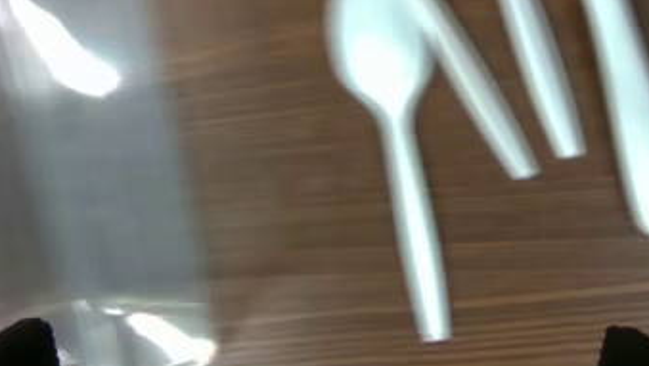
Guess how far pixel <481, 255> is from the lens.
About 11 inches from the camera.
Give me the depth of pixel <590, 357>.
The depth is 11 inches.
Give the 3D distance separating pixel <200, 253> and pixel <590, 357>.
approx 7 inches
